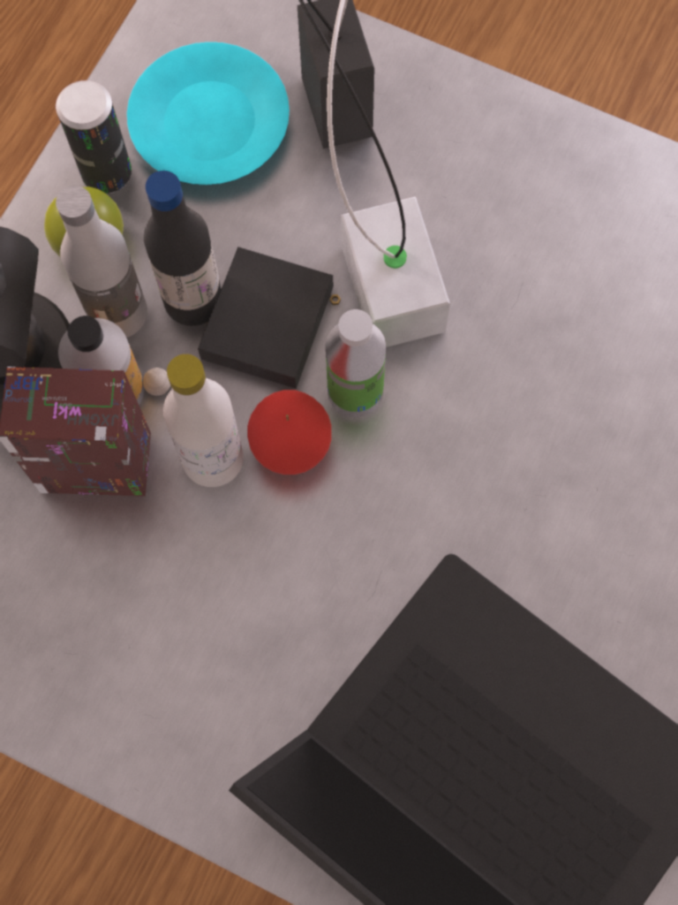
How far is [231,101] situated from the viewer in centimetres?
145.9

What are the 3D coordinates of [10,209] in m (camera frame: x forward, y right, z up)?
(1.427, -0.340, 0.252)

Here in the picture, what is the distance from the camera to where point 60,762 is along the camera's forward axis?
4.111 feet

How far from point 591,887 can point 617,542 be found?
1.038ft

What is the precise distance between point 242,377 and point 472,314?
0.240m

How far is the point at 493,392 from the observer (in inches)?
53.50

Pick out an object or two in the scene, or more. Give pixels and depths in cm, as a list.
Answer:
- bottle (99, 263): 123.5 cm

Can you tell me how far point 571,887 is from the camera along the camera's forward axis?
1203mm

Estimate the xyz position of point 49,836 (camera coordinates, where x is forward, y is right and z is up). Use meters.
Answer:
(1.874, -0.393, -0.521)

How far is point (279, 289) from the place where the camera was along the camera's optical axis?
1364mm

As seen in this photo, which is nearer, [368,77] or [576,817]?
[576,817]

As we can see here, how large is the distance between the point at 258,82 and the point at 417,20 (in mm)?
898

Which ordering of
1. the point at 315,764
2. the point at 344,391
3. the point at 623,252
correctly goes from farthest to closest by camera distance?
1. the point at 623,252
2. the point at 344,391
3. the point at 315,764

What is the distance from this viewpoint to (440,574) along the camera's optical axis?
129.1cm

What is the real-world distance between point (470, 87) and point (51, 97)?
3.253 ft

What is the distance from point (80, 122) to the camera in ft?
4.279

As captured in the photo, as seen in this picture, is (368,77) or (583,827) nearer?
(583,827)

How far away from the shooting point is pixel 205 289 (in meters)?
1.320
